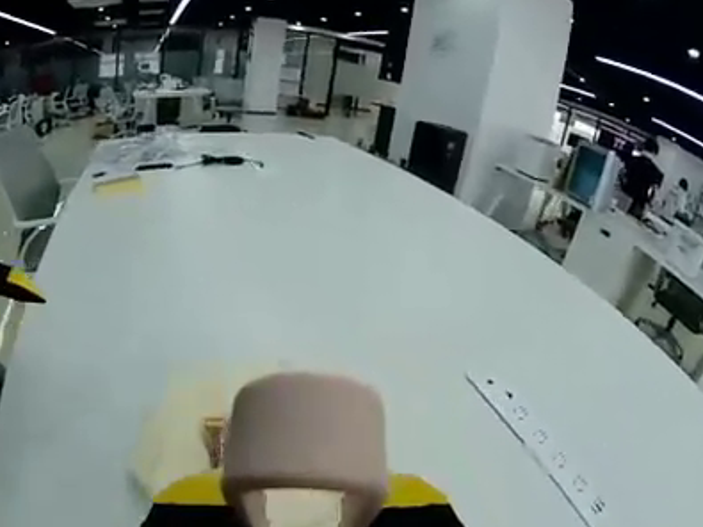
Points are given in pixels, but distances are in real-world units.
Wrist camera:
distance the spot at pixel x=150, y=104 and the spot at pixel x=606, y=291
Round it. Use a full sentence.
The distance from the spot at pixel x=150, y=104 to the spot at pixel x=606, y=291 is 5.8 m.
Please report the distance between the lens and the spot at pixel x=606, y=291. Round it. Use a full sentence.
The estimated depth of the spot at pixel x=606, y=291 from the camera is 1.9 m.
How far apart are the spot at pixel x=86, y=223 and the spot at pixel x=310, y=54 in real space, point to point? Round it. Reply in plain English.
Straight-line distance, the spot at pixel x=86, y=223 to the spot at pixel x=310, y=54: 6.6 m.
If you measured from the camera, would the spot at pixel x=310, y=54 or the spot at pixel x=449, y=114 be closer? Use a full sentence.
Of the spot at pixel x=310, y=54 and the spot at pixel x=449, y=114, the camera is closer to the spot at pixel x=449, y=114.
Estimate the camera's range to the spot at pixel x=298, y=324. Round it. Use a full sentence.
From the viewpoint of this photo, the spot at pixel x=298, y=324 is 0.5 m away.
